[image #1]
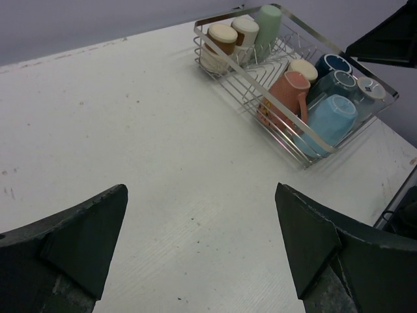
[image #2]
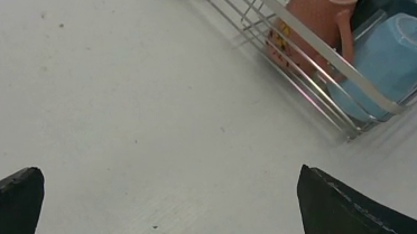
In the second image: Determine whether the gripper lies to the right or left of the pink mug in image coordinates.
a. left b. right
a
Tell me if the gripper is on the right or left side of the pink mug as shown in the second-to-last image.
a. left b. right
a
